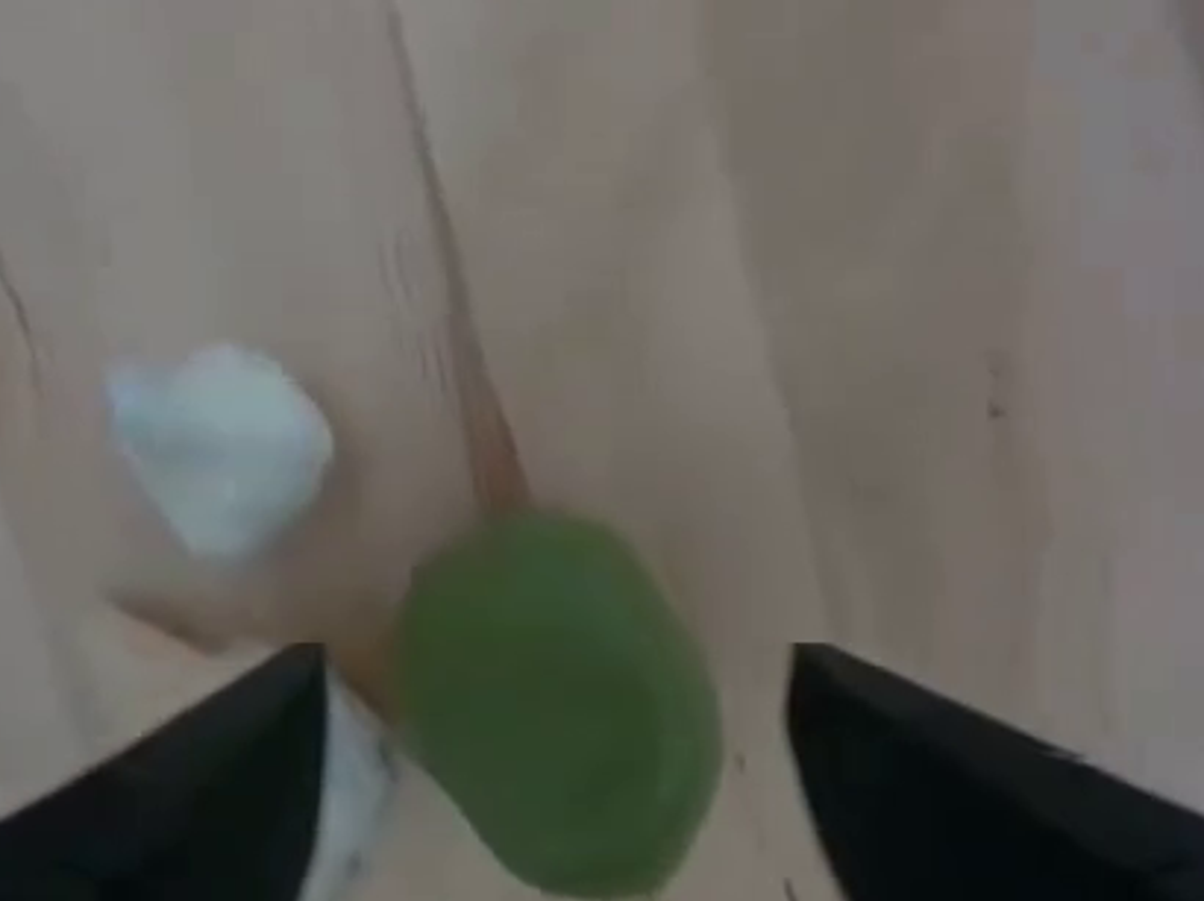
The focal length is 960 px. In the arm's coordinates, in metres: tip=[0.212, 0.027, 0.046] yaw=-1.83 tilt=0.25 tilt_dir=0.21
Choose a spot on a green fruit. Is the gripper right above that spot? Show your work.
Green fruit: pixel (562, 705)
Going straight down, the gripper lands at: (575, 631)
Error right in the image ≈ -0.002 m
Error up in the image ≈ -0.010 m
Image right, in the arm's axes = (cos(yaw), sin(yaw)) = (cos(-1.83), sin(-1.83)) = (-0.256, -0.967)
Image up, in the arm's axes = (-sin(yaw), cos(yaw)) = (0.967, -0.256)
Move = error right × image right + error up × image up = -0.002 × (-0.256, -0.967) + (-0.010) × (0.967, -0.256) = (-0.009, 0.004) m
Goal = tip + move = (0.212, 0.027) + (-0.009, 0.004) = (0.203, 0.031) m
Length of the move = √((-0.009)² + 0.004²) = 0.010 m
Lined up (within 0.02 m)? 0.010 < 0.02, so yes
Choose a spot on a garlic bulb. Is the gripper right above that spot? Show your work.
Garlic bulb: pixel (221, 441)
Going straight down, the gripper lands at: (575, 631)
Error right in the image ≈ -0.054 m
Error up in the image ≈ 0.025 m
Image right, in the arm's axes = (cos(yaw), sin(yaw)) = (cos(-1.83), sin(-1.83)) = (-0.256, -0.967)
Image up, in the arm's axes = (-sin(yaw), cos(yaw)) = (0.967, -0.256)
Move = error right × image right + error up × image up = -0.054 × (-0.256, -0.967) + 0.025 × (0.967, -0.256) = (0.038, 0.046) m
Goal = tip + move = (0.212, 0.027) + (0.038, 0.046) = (0.250, 0.073) m
Length of the move = √(0.038² + 0.046²) = 0.060 m
Lined up (within 0.02 m)? 0.060 ≥ 0.02, so no
